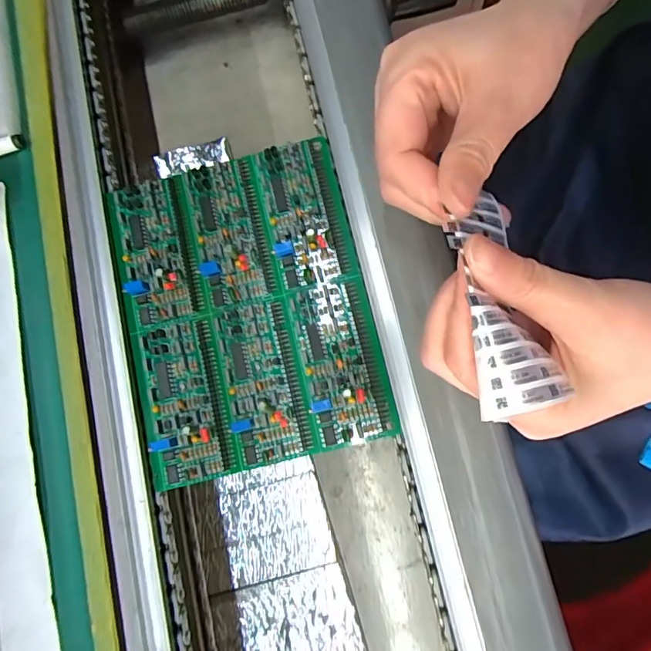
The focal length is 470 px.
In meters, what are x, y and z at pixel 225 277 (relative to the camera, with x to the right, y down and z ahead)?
(-0.054, -0.026, 0.252)

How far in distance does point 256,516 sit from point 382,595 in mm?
101

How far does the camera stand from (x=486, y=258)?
0.157 meters

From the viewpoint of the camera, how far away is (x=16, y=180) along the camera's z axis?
0.855 feet

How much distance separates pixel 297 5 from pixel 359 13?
0.039m

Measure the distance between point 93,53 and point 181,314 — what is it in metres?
0.176

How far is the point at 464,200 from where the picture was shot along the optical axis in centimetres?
15.7

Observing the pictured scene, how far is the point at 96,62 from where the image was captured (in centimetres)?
28.6

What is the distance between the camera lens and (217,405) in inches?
9.47

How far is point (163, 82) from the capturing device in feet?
1.295

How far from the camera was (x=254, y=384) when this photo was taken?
0.793 ft

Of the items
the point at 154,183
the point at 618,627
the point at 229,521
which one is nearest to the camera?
the point at 154,183

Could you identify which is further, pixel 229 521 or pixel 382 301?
pixel 229 521

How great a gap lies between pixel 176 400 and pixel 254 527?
0.132m

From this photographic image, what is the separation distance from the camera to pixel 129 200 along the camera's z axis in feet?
0.857

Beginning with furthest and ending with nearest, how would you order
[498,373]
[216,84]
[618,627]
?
[618,627]
[216,84]
[498,373]

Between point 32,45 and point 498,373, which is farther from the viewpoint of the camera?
point 32,45

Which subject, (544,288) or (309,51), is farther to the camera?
(309,51)

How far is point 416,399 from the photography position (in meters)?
0.225

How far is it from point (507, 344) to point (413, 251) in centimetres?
9.3

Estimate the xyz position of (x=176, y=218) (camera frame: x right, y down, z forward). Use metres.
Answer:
(-0.082, -0.059, 0.259)

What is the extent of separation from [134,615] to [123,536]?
37 mm

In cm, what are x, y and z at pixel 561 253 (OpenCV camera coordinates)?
(19.0, -5.8, 37.6)
